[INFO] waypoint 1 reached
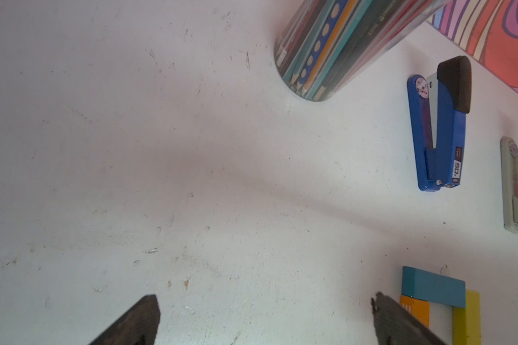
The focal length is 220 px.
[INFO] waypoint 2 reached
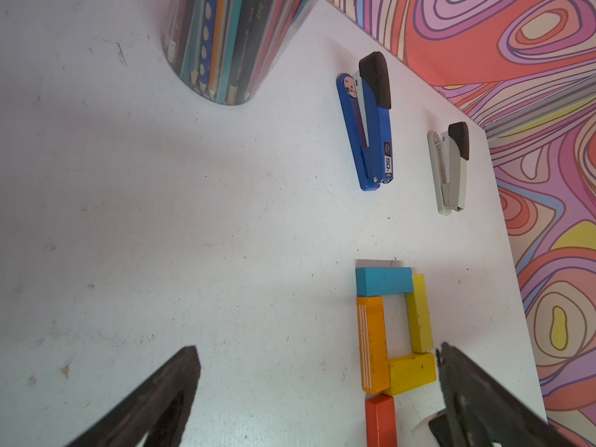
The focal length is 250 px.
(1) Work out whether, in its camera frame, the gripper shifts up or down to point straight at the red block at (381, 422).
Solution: down
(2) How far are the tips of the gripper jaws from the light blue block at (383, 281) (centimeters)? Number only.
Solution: 20.2
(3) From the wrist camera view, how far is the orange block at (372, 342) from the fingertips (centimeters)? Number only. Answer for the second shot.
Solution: 18.6
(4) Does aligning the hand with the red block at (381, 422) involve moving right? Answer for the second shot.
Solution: yes
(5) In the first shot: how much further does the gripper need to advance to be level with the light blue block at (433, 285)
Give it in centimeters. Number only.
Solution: 10.9
